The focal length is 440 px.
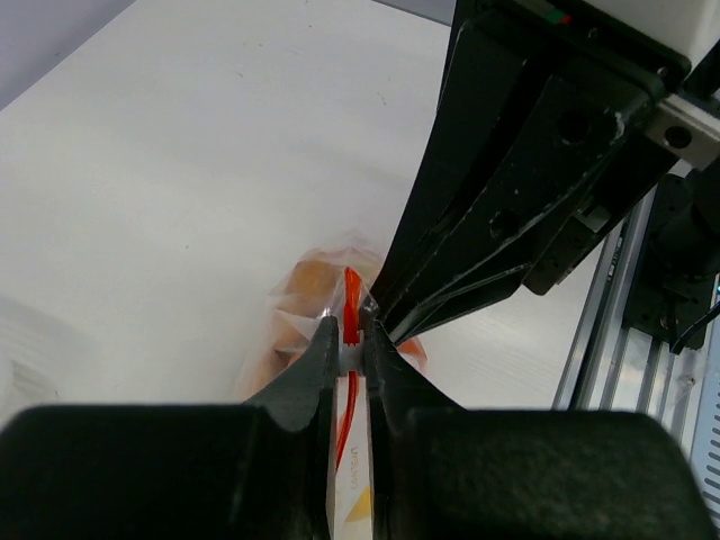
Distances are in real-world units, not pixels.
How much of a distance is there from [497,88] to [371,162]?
0.395 meters

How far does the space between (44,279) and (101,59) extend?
0.323 metres

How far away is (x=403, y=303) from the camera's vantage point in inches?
5.98

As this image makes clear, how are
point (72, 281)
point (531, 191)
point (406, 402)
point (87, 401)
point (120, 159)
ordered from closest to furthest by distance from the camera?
point (406, 402) → point (531, 191) → point (87, 401) → point (72, 281) → point (120, 159)

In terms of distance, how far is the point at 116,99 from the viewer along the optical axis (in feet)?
1.773

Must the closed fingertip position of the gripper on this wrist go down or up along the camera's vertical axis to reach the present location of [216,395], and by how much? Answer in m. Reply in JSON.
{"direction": "down", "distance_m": 0.087}

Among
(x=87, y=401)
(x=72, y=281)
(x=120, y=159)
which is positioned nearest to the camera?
(x=87, y=401)

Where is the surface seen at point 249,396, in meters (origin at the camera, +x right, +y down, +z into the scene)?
(-0.021, 0.023, 0.082)

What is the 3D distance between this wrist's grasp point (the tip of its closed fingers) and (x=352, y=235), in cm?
31.4

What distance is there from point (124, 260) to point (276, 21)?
39.8 cm

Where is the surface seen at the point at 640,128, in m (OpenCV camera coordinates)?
(0.073, -0.038, 0.113)

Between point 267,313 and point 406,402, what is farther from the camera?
point 267,313

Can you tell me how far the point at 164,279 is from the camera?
433 mm

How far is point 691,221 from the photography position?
1.310ft

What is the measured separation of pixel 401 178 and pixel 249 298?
0.212 meters

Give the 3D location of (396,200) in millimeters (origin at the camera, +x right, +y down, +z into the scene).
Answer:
(38, -80, 478)

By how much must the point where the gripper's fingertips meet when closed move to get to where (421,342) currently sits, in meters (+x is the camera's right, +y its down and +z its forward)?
(0.057, 0.044, 0.260)

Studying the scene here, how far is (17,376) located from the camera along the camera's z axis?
1.276ft

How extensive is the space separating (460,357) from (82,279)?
14.80 inches

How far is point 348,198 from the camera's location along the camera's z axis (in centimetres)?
47.8

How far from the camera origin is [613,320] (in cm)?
42.2

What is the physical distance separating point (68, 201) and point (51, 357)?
0.175m

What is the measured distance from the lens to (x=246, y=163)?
49.8 cm

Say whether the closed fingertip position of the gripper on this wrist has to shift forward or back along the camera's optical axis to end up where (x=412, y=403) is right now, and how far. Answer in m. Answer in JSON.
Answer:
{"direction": "back", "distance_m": 0.071}

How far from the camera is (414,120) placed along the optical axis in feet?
1.738

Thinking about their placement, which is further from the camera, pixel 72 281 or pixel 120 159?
pixel 120 159

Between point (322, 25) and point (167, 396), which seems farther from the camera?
point (322, 25)
